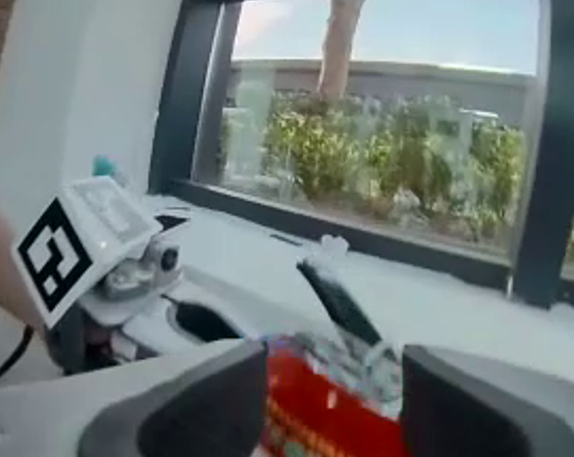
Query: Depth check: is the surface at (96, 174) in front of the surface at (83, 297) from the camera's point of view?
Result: Nope.
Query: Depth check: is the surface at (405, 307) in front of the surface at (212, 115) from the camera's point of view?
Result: Yep.
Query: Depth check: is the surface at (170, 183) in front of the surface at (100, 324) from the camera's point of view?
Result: Nope.
